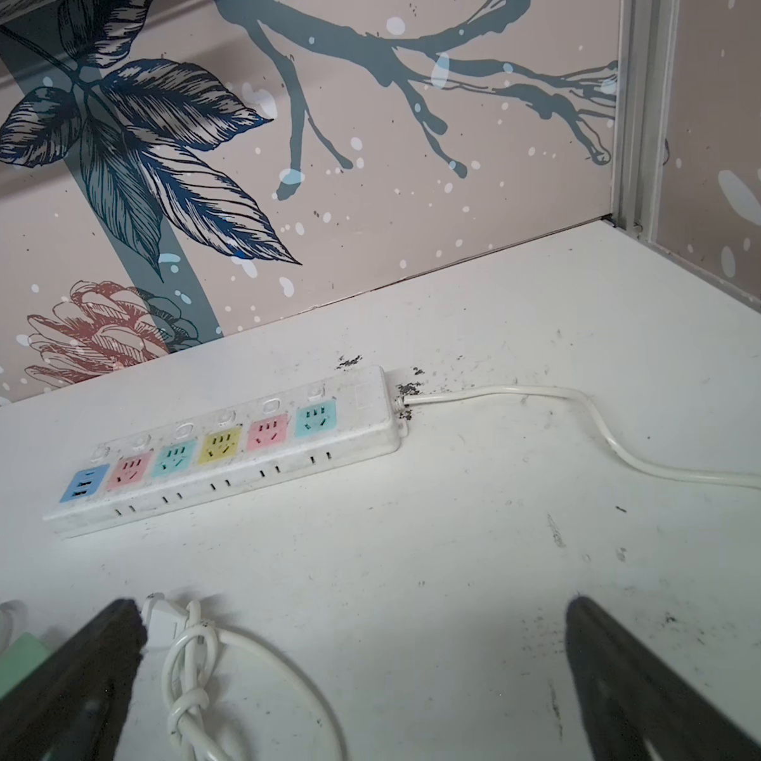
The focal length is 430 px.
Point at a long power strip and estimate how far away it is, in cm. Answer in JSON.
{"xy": [309, 429], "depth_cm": 33.9}
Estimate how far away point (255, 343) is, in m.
0.543
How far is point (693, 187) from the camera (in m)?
0.455
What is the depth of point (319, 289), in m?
0.603
